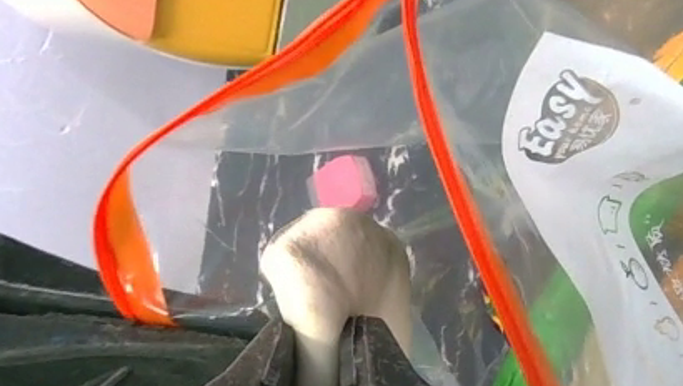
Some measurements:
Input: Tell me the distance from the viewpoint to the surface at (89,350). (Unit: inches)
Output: 6.5 in
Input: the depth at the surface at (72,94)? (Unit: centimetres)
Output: 64.4 cm
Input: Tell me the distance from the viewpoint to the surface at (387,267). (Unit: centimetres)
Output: 14.4 cm
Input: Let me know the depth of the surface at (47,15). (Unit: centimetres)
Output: 45.4 cm
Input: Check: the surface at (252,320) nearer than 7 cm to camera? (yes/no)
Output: no
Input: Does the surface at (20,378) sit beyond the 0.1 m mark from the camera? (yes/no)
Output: yes
